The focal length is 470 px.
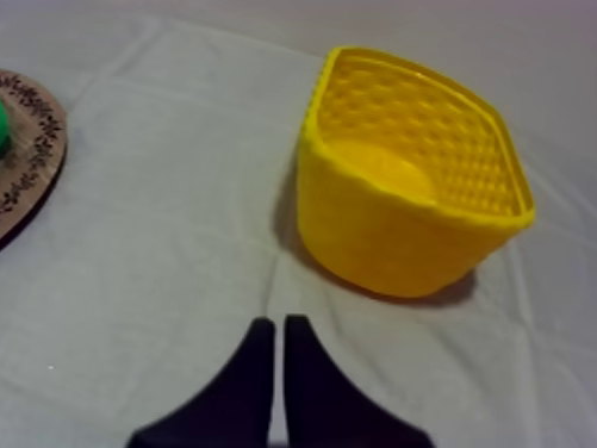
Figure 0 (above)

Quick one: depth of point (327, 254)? 33 cm
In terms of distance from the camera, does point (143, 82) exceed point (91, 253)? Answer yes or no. yes
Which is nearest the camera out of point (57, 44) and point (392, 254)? point (392, 254)
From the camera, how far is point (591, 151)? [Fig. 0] 64 cm
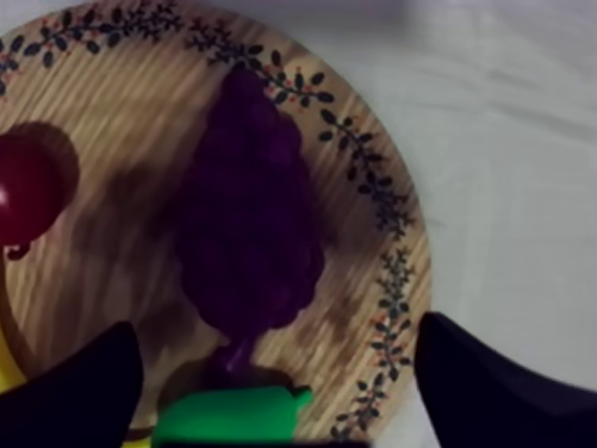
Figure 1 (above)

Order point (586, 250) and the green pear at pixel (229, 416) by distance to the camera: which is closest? the green pear at pixel (229, 416)
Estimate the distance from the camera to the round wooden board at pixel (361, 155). 23 cm
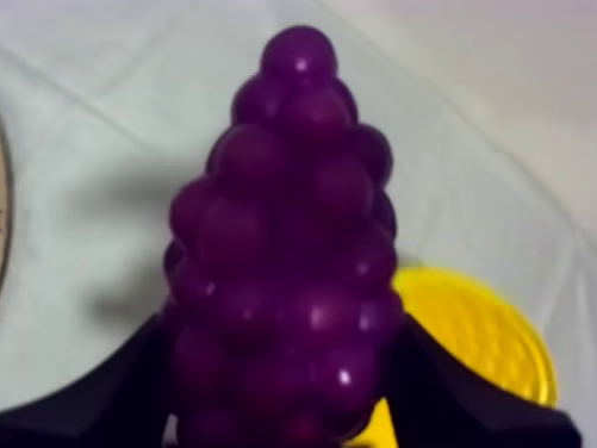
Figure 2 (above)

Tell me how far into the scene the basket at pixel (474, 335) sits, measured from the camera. 32 cm
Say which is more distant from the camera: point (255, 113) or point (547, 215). point (547, 215)
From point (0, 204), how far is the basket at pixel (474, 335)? 35 cm
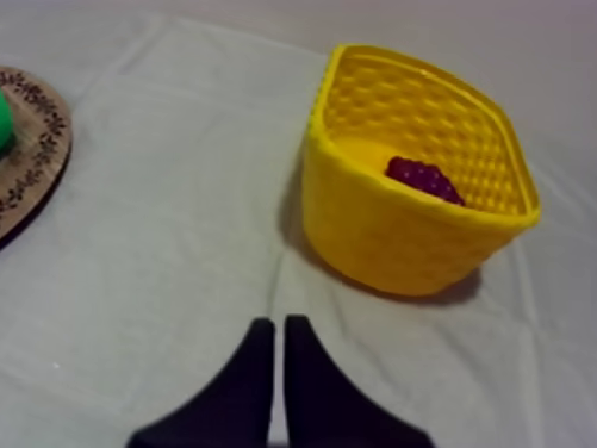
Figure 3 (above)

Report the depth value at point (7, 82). 40 cm
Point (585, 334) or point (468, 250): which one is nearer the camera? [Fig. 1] point (468, 250)
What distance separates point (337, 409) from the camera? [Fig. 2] 10 cm
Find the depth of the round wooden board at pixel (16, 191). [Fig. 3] 31 cm
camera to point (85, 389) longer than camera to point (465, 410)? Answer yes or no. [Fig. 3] no
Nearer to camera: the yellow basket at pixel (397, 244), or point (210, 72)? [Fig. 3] the yellow basket at pixel (397, 244)
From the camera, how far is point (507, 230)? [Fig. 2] 40 cm
